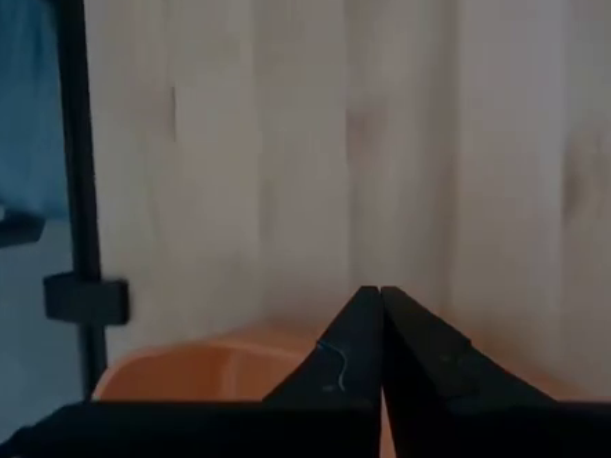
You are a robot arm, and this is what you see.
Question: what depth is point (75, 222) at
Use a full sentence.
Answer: The camera is separated from point (75, 222) by 26.8 cm.

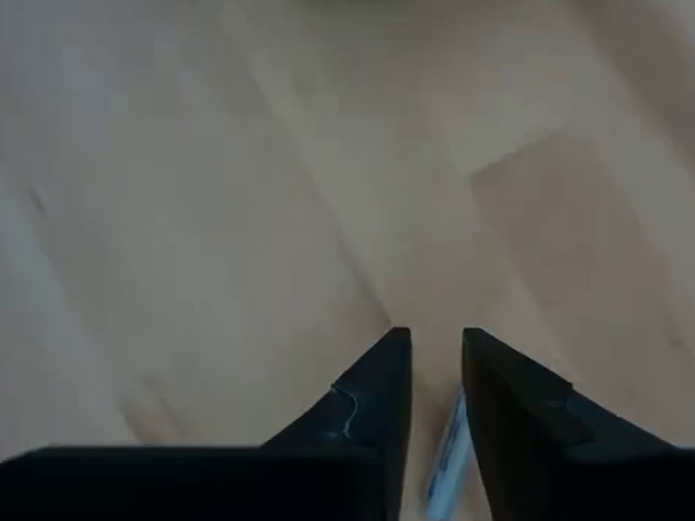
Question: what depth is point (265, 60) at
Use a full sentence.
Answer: The camera is separated from point (265, 60) by 17.0 cm.

